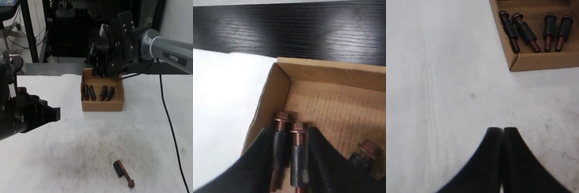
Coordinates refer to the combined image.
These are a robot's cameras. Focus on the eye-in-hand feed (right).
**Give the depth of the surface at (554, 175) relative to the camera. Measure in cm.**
29.6 cm.

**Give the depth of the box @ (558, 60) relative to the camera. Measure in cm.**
34.8 cm.

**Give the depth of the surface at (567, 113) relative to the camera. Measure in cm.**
33.7 cm.

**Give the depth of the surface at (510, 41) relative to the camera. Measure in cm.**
36.5 cm.

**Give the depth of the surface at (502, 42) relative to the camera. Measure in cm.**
36.5 cm.

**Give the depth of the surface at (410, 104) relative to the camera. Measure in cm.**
30.8 cm.

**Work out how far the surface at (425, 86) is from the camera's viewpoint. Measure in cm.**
32.2 cm.

